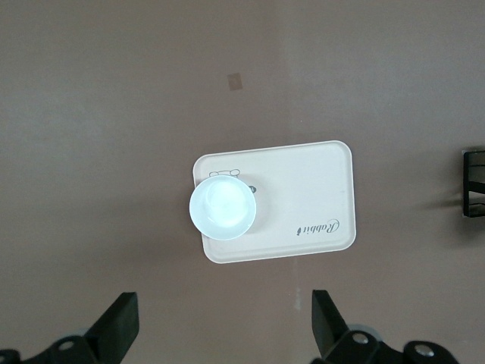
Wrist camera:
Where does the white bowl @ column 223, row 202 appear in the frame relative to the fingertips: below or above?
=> above
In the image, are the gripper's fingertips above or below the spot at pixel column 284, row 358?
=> above
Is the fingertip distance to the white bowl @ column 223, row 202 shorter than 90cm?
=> yes
